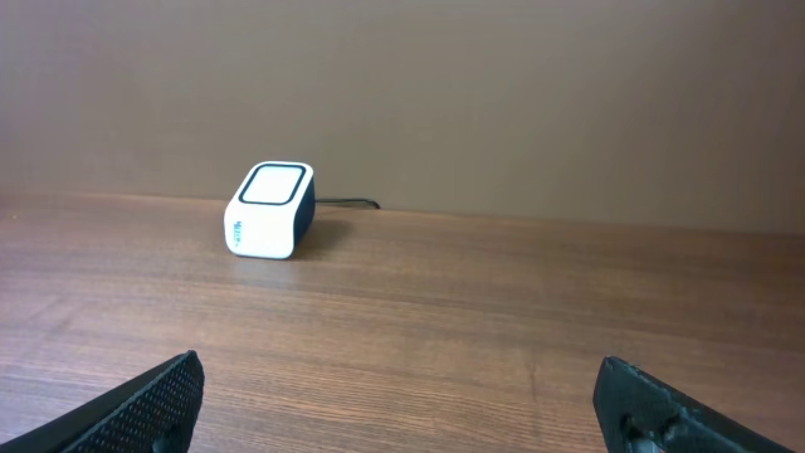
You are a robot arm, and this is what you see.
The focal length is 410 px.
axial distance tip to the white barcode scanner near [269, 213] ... 372 millimeters
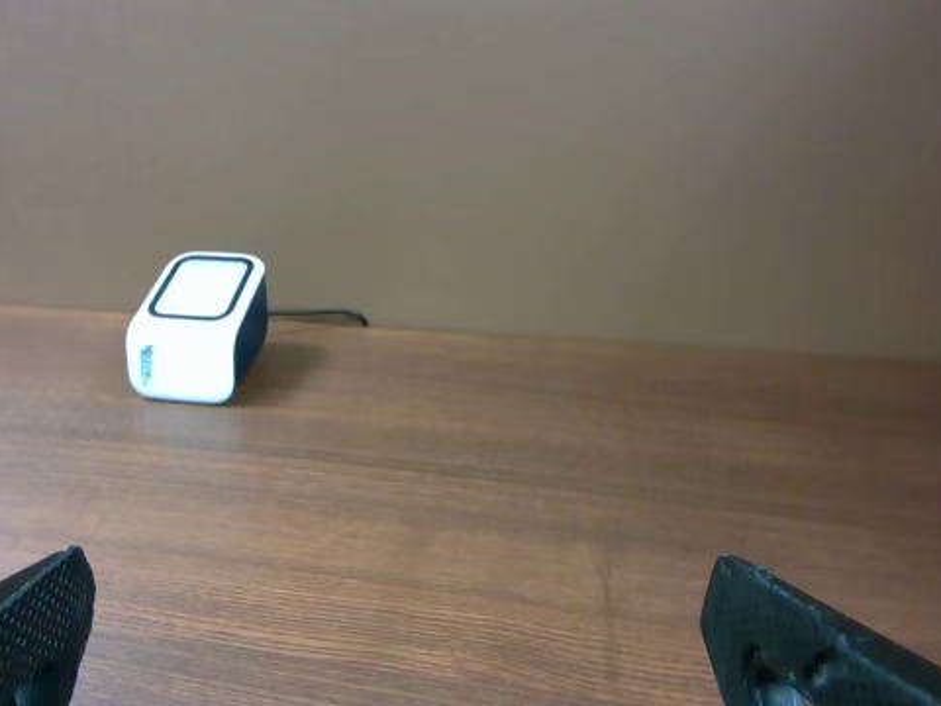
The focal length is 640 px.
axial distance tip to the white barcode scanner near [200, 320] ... 384 millimeters
